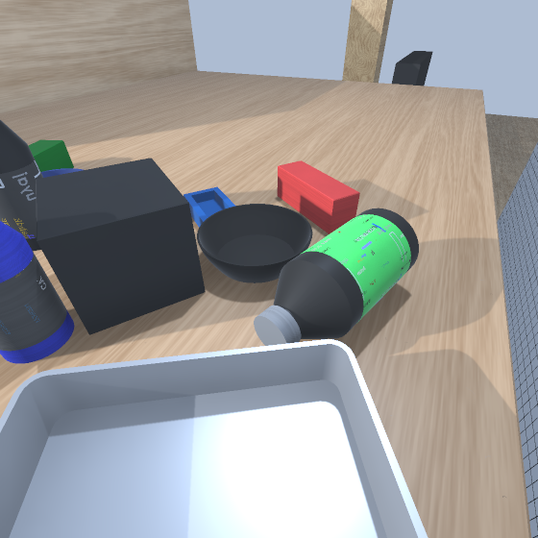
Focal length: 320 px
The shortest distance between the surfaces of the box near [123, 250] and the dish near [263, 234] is 0.9 cm.
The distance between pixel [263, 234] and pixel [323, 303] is 16.7 cm.
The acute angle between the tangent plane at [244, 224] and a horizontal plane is 61 deg.
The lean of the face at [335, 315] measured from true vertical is 17 deg.
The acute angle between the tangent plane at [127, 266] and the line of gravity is 0 deg.
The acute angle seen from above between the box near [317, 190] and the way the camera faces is 30 deg.
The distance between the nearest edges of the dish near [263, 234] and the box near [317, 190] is 3.5 cm.
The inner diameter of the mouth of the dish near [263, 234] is 10.6 cm.
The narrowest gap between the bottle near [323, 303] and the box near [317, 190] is 4.3 cm.
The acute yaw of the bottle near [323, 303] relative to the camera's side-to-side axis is 46 deg.
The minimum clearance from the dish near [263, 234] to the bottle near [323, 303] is 1.1 cm.
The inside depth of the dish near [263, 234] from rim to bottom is 3.0 cm.
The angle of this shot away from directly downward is 51 deg.
